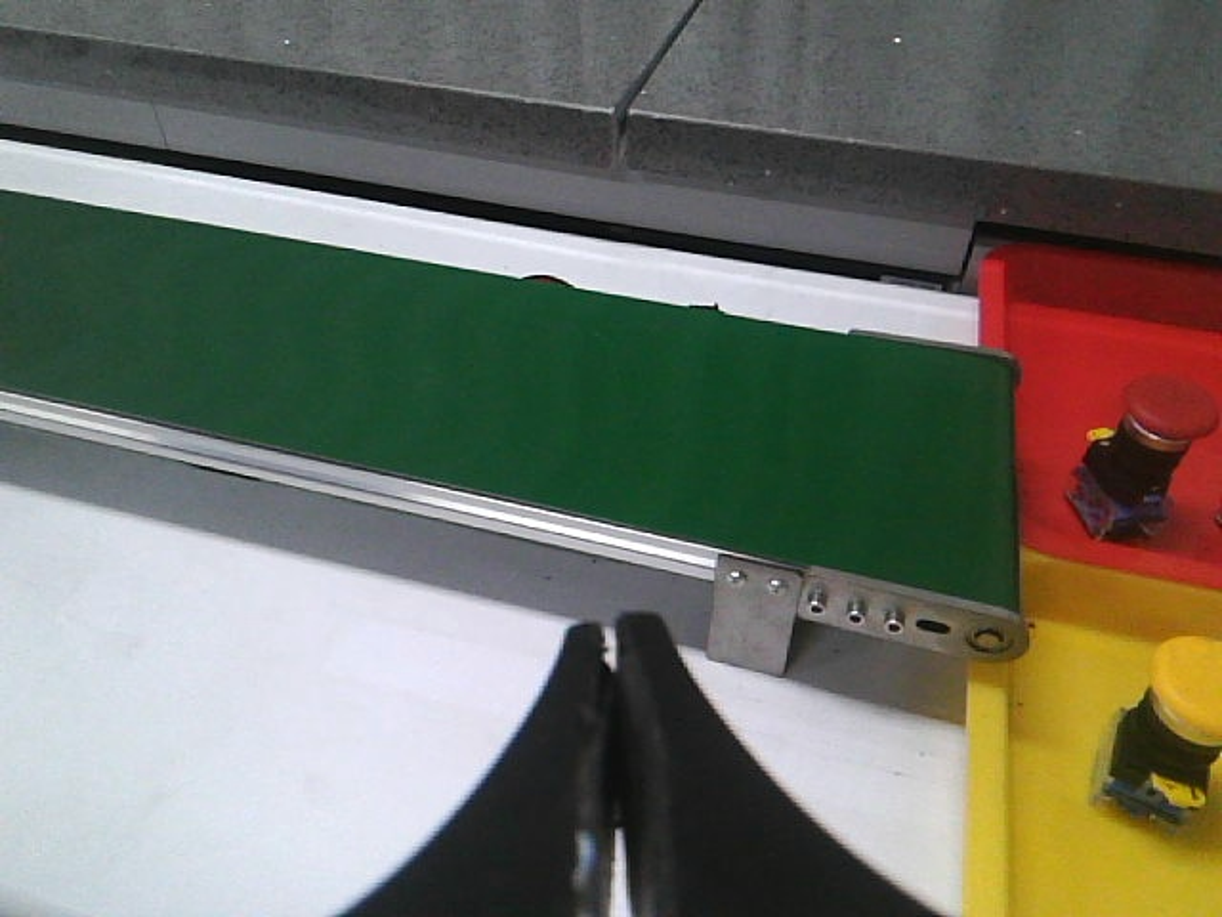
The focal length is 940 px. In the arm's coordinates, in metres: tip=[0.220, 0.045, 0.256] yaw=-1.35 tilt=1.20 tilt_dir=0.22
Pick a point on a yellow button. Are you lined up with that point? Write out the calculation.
Yellow button: at (1177, 715)
Going straight down, the gripper lands: below the image
Error right in the image ≈ 0.175 m
Error up in the image ≈ 0.102 m
Image right, in the arm's axes = (cos(yaw), sin(yaw)) = (cos(-1.35), sin(-1.35)) = (0.219, -0.976)
Image up, in the arm's axes = (-sin(yaw), cos(yaw)) = (0.976, 0.219)
Move = error right × image right + error up × image up = 0.175 × (0.219, -0.976) + 0.102 × (0.976, 0.219) = (0.138, -0.148) m
Target = tip + move = (0.220, 0.045) + (0.138, -0.148) = (0.358, -0.103) m
Length of the move = √(0.138² + (-0.148)²) = 0.202 m
Lined up (within 0.02 m)? 0.202 ≥ 0.02, so no
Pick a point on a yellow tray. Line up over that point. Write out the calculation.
Yellow tray: at (1032, 767)
Going straight down, the gripper lands: below the image
Error right in the image ≈ 0.154 m
Error up in the image ≈ 0.122 m
Image right, in the arm's axes = (cos(yaw), sin(yaw)) = (cos(-1.35), sin(-1.35)) = (0.219, -0.976)
Image up, in the arm's axes = (-sin(yaw), cos(yaw)) = (0.976, 0.219)
Move = error right × image right + error up × image up = 0.154 × (0.219, -0.976) + 0.122 × (0.976, 0.219) = (0.153, -0.124) m
Target = tip + move = (0.220, 0.045) + (0.153, -0.124) = (0.373, -0.079) m
Length of the move = √(0.153² + (-0.124)²) = 0.197 m
Lined up before moving (within 0.02 m)? 0.197 ≥ 0.02, so no
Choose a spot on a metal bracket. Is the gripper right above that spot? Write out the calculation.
Metal bracket: at (755, 610)
Going straight down, the gripper lands: below the image
Error right in the image ≈ 0.050 m
Error up in the image ≈ 0.166 m
Image right, in the arm's axes = (cos(yaw), sin(yaw)) = (cos(-1.35), sin(-1.35)) = (0.219, -0.976)
Image up, in the arm's axes = (-sin(yaw), cos(yaw)) = (0.976, 0.219)
Move = error right × image right + error up × image up = 0.050 × (0.219, -0.976) + 0.166 × (0.976, 0.219) = (0.173, -0.012) m
Target = tip + move = (0.220, 0.045) + (0.173, -0.012) = (0.393, 0.033) m
Length of the move = √(0.173² + (-0.012)²) = 0.173 m
Lined up (within 0.02 m)? 0.173 ≥ 0.02, so no
